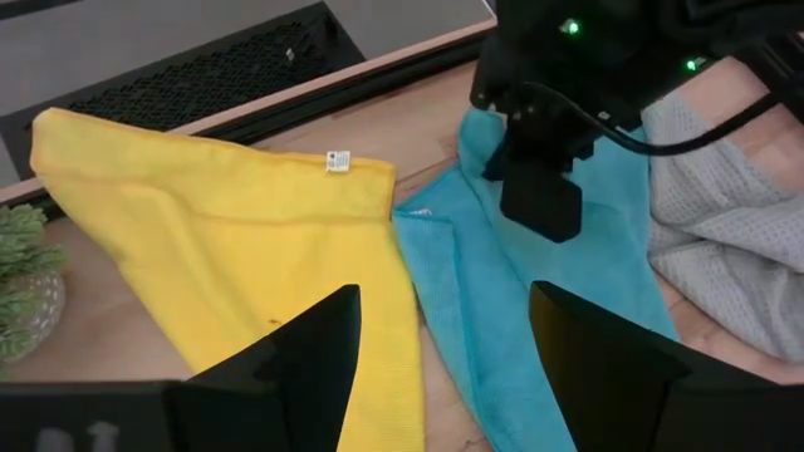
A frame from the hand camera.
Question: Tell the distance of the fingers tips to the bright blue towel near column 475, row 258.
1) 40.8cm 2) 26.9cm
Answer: 2

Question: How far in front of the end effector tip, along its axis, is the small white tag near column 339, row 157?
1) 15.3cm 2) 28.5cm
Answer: 2

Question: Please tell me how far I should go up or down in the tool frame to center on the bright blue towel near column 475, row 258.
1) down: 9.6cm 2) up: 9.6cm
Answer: 1

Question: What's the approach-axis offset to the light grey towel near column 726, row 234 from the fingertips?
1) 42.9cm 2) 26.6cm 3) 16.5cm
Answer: 2

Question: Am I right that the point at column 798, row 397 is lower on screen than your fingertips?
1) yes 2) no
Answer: 1

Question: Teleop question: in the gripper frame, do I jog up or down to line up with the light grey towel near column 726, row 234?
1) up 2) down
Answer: 2

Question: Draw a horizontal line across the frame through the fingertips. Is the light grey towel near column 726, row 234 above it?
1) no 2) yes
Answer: 2

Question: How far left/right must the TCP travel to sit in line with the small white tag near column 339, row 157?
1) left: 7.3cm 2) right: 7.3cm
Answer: 1

